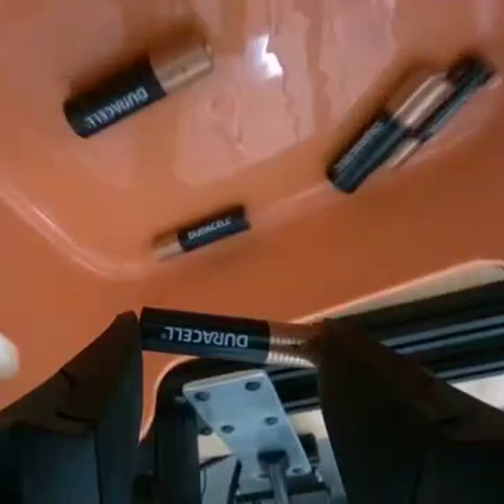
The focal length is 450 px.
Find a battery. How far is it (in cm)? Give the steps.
Location: (175, 65)
Edge pixels: (69, 123), (207, 47)
Size in pixels = √((207 − 69)² + (123 − 47)²) = 158 px
Real size ≈ 5.4 cm
Depth = focal length × real size / size in pixels = 450 × 5.4 / 158 = 15.4 cm
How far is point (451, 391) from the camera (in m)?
0.07
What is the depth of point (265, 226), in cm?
19.9
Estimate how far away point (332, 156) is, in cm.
17.8
